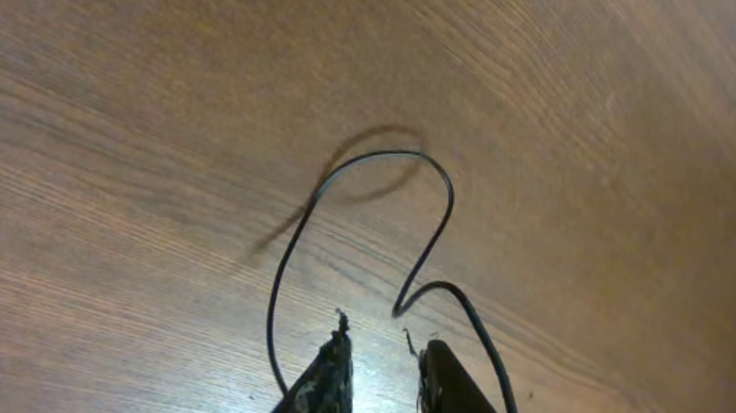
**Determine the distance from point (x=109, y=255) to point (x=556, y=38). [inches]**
~12.4in

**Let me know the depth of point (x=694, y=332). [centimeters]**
~51.3cm

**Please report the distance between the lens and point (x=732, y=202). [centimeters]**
~46.9cm

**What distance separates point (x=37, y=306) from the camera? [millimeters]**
~251mm

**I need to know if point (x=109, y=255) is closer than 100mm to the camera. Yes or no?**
no

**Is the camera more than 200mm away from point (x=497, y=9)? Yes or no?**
yes

